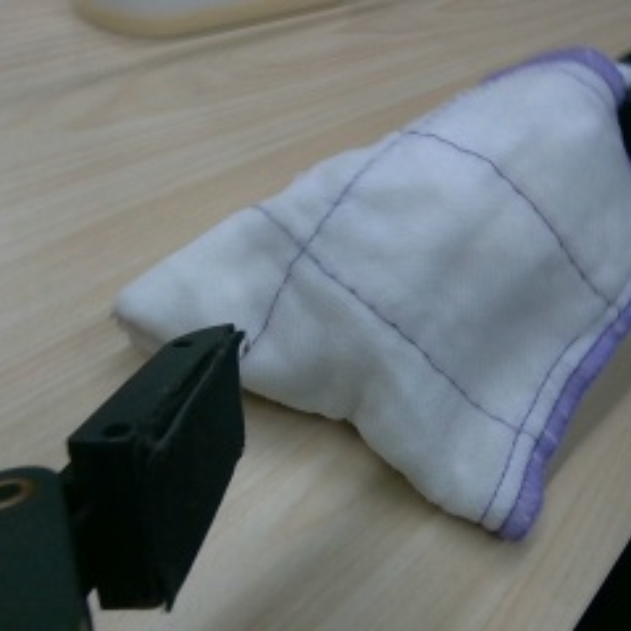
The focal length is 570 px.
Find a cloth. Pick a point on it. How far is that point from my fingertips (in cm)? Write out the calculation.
Where the fingertips would meet: at (445, 353), depth ≈ 11.4 cm
Cloth: at (432, 282), depth ≈ 14.9 cm
Forward = object depth − fingertip depth = 14.9 − 11.4 = 3.5 cm
Right of the fingertips ≈ 0.0 cm
Down from the fingertips ≈ -1.6 cm
Total distance = √(forward² + right² + down²) = √(3.5² + 0.0² + (-1.6)²) = 3.8 cm
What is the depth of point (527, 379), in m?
0.16
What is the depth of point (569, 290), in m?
0.16
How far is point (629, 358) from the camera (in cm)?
20.5
